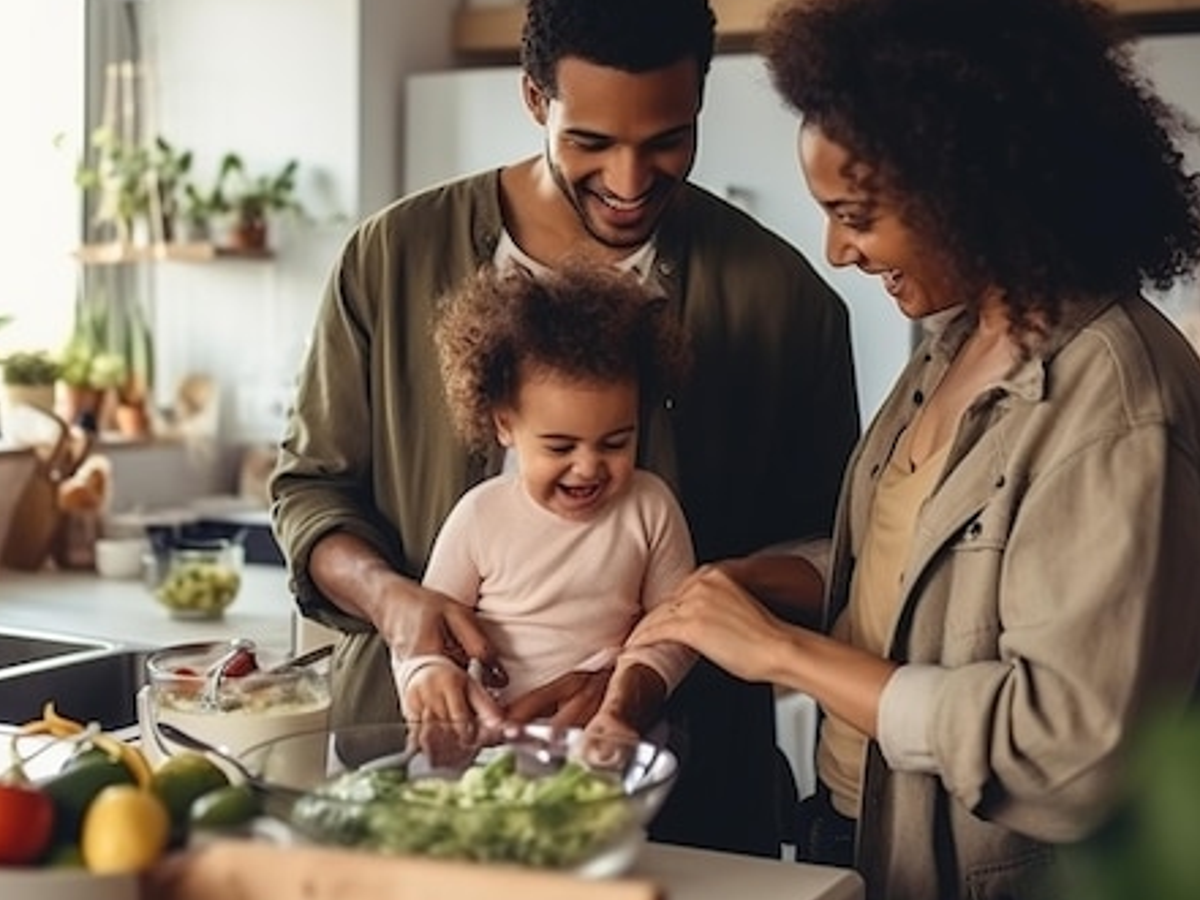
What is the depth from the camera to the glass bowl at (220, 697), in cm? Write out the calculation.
Edges: (139, 699), (330, 699)
Actual size across the line of sight ≈ 16.1 cm
Apparent size = 330 − 139 = 191 px
Focal length ≈ 1840 px
Depth = focal length × actual size / apparent size = 1840 × 16.1 / 191 = 155.1 cm
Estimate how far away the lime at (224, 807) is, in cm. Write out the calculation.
Edges: (189, 812), (260, 806)
Actual size across the line of sight ≈ 4.3 cm
Apparent size = √((260 − 189)² + (812 − 806)²) = 71 px
Depth = focal length × actual size / apparent size = 1840 × 4.3 / 71 = 111.4 cm
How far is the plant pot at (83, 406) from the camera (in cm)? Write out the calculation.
Edges: (56, 401), (105, 407)
Actual size across the line of sight ≈ 9.9 cm
Apparent size = √((105 − 56)² + (407 − 401)²) = 49 px
Depth = focal length × actual size / apparent size = 1840 × 9.9 / 49 = 371.8 cm
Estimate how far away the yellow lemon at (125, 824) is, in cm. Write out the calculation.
Edges: (82, 830), (170, 830)
Actual size across the line of sight ≈ 5.1 cm
Apparent size = 170 − 82 = 88 px
Depth = focal length × actual size / apparent size = 1840 × 5.1 / 88 = 106.6 cm
